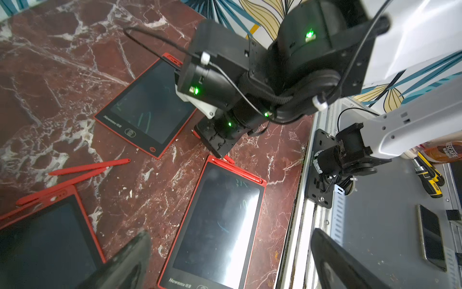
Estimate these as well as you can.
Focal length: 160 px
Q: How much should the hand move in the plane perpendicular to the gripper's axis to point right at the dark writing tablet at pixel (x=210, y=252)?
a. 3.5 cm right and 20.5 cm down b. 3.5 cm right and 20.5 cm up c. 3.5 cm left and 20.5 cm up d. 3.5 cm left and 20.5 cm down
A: d
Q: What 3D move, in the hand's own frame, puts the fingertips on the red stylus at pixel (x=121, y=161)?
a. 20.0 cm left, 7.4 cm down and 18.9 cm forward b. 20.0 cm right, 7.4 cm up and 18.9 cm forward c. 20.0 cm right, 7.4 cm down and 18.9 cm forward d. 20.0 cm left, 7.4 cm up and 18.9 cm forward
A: a
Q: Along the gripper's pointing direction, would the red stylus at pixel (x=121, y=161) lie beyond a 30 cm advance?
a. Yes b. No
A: b
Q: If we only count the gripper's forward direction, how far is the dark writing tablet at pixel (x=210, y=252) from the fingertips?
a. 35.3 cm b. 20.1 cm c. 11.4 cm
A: c
